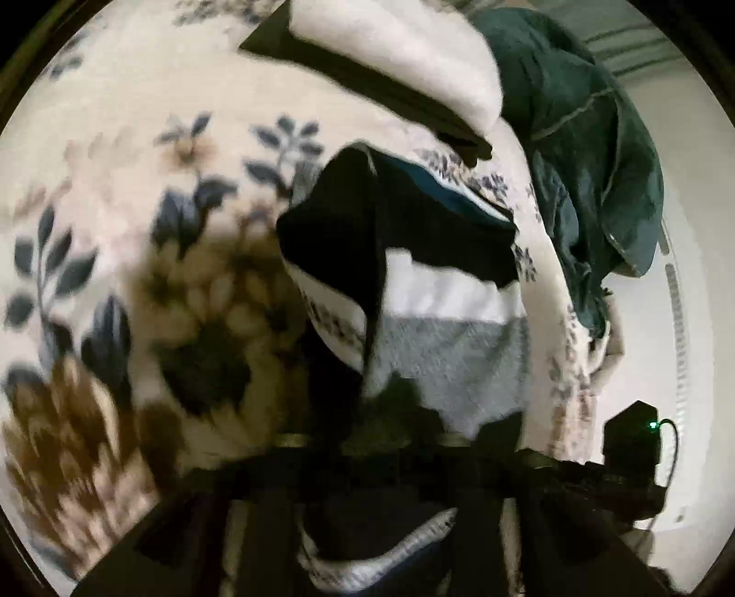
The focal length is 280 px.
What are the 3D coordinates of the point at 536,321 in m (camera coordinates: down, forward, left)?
(0.015, 0.349, -0.232)

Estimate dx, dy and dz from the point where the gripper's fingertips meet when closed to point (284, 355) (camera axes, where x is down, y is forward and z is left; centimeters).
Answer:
(-1.0, 1.6, 4.6)

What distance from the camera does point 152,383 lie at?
102mm

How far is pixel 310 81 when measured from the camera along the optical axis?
0.593 feet

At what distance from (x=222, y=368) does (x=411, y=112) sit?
0.874 feet

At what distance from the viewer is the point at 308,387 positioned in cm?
15.1

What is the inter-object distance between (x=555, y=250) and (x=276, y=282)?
508mm

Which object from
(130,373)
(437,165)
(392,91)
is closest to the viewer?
(130,373)

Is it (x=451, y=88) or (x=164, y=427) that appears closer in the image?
(x=164, y=427)

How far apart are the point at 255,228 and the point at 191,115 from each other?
3.81 inches

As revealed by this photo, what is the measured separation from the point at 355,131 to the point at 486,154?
199mm

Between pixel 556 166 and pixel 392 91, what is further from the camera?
pixel 556 166

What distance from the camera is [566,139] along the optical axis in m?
0.348

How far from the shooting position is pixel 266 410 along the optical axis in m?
0.135

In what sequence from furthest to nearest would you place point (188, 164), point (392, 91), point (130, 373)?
point (392, 91), point (188, 164), point (130, 373)

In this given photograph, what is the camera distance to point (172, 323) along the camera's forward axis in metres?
0.113

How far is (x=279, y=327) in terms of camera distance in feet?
0.482

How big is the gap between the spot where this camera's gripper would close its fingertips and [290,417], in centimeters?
5.0

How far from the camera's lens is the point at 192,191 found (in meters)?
0.124

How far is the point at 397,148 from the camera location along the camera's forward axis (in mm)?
231

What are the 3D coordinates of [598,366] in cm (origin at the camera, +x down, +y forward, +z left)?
(14.6, 54.9, -59.0)

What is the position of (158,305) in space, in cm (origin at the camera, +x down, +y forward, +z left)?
(-0.2, 10.9, 10.2)

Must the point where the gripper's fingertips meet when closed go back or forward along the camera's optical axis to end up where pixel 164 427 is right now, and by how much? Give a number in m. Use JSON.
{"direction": "back", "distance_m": 0.030}

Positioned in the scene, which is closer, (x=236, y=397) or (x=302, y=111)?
(x=236, y=397)

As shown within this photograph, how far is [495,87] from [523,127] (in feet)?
0.758

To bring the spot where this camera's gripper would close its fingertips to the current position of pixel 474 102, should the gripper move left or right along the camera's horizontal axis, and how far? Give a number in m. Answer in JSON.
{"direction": "right", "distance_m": 0.104}

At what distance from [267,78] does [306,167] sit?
3.77 inches
